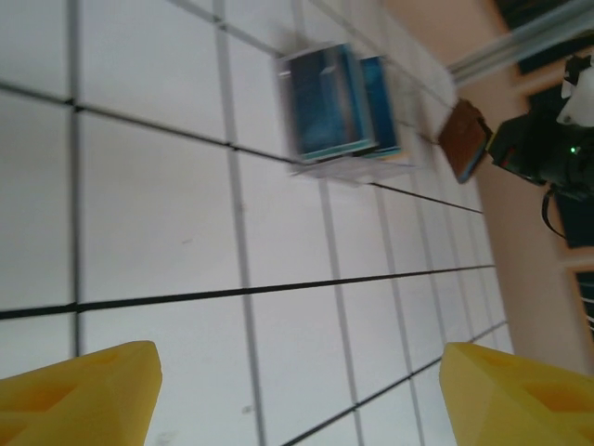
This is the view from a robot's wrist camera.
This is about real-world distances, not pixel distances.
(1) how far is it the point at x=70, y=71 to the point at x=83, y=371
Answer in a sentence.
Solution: The direct distance between the point at x=70, y=71 and the point at x=83, y=371 works out to 171 mm.
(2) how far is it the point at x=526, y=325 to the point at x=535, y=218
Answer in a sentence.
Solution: The direct distance between the point at x=526, y=325 and the point at x=535, y=218 works out to 201 mm.
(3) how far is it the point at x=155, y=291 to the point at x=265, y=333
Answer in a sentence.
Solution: The direct distance between the point at x=155, y=291 and the point at x=265, y=333 works out to 82 mm.
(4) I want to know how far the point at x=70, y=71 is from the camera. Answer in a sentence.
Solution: The image puts the point at x=70, y=71 at a depth of 185 mm.
